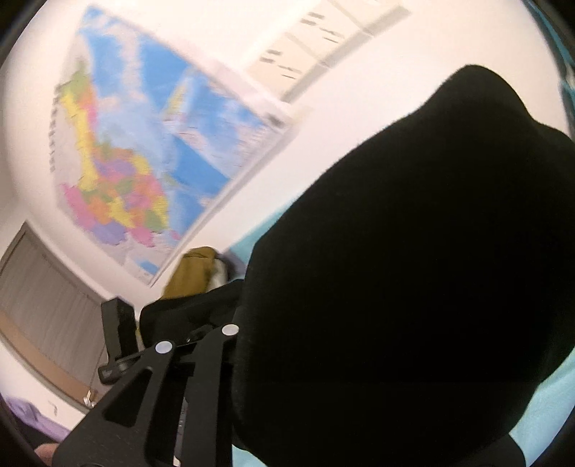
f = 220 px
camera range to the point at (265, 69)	265 millimetres
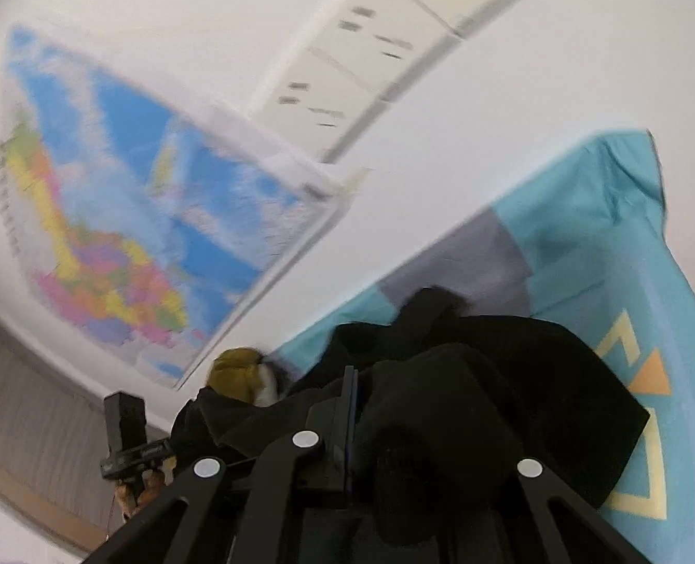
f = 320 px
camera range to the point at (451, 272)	337 millimetres
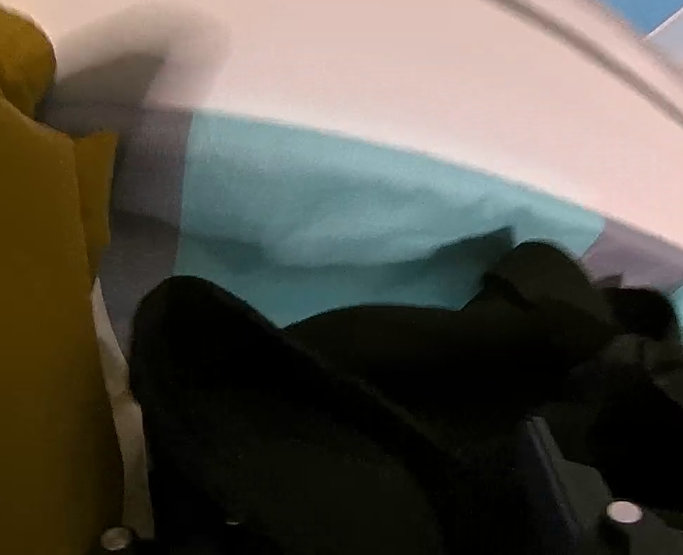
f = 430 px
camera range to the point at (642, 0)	100 millimetres
